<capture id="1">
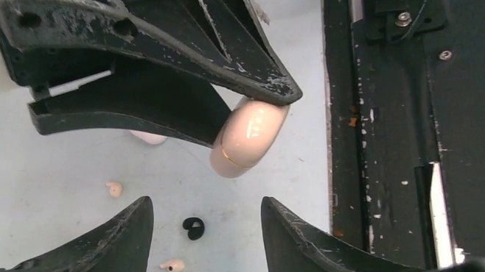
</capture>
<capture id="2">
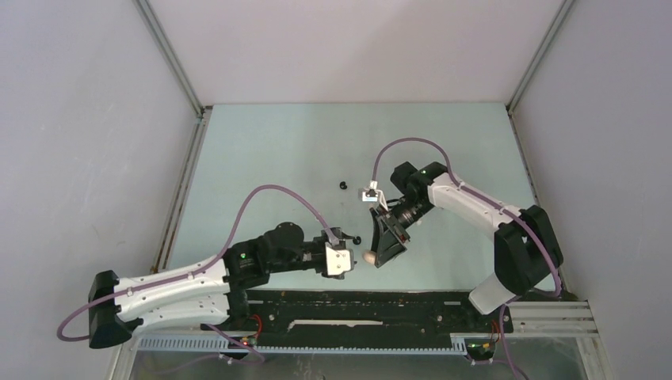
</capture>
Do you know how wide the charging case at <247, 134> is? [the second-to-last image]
Roughly 2.4 cm
